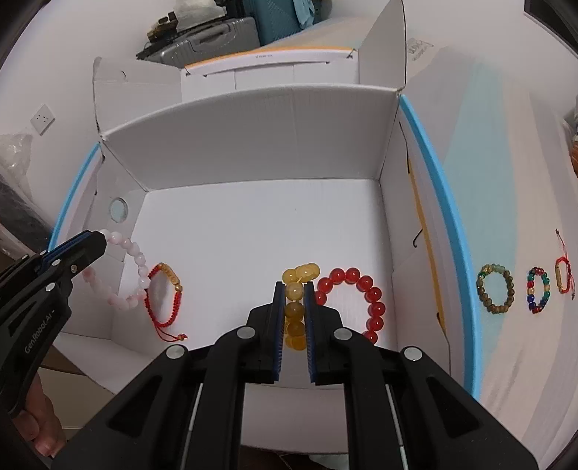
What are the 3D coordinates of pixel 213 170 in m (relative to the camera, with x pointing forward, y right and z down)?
(0.252, -0.090, -0.077)

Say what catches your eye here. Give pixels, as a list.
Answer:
- red bead bracelet [364,300]
- yellow bead bracelet [294,307]
- multicolour bead bracelet [538,290]
- green bead bracelet [495,290]
- red cord bracelet [561,277]

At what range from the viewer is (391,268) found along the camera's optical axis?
7.86 inches

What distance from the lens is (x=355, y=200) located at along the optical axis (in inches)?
9.38

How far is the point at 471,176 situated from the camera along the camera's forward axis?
9.61 inches

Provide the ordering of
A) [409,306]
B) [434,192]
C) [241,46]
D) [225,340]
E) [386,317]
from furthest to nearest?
[241,46], [386,317], [409,306], [434,192], [225,340]

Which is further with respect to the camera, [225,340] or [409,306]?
[409,306]

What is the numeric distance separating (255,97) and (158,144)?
128 millimetres

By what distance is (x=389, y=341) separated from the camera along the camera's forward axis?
169 mm

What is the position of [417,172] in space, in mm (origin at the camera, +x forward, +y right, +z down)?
(132, 87, -43)

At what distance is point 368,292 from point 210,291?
15.1 cm

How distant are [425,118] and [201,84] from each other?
16.75 inches

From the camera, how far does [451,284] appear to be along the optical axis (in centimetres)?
9.2

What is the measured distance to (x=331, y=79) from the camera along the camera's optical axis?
0.324 metres

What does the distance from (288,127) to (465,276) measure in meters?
0.185

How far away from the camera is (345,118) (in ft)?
0.588

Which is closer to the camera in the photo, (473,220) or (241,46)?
(473,220)

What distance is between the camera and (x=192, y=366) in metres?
0.062
